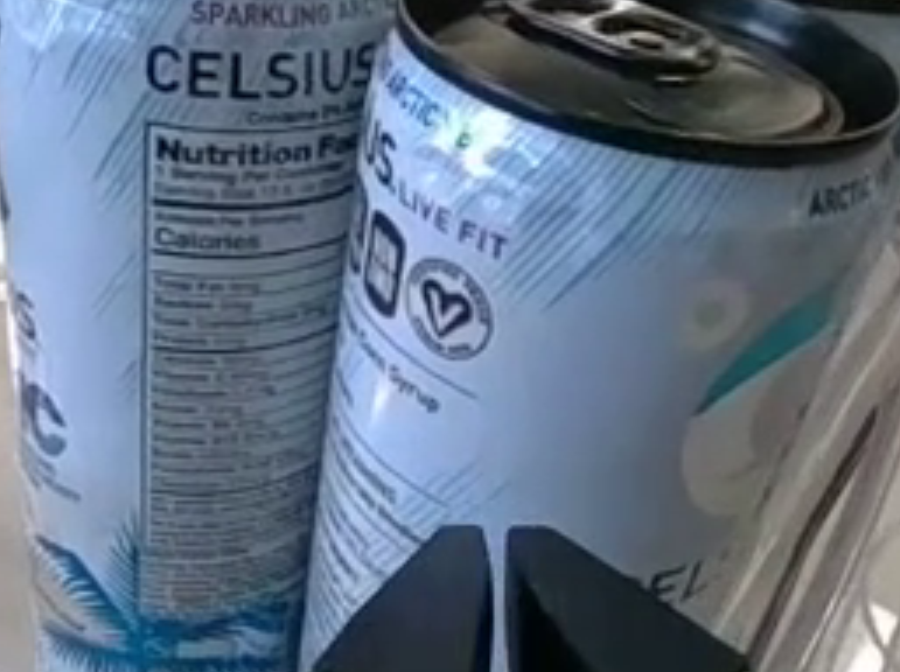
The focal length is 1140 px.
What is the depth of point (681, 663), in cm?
7.5
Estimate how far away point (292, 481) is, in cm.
16.8
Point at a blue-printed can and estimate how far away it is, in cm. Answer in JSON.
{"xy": [593, 344], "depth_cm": 10.8}
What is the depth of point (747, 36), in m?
0.13
